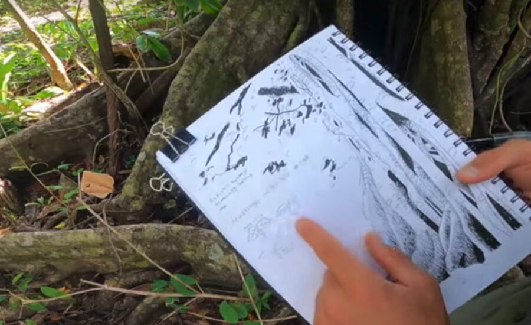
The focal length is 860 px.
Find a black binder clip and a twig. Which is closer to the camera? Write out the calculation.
Black binder clip: at (173, 140), depth ≈ 85.1 cm
Twig: at (155, 294), depth ≈ 115.5 cm
Depths: 85.1 < 115.5
Closer: black binder clip
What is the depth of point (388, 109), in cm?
87.5
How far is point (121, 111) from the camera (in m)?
1.408
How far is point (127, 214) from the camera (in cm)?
124.4
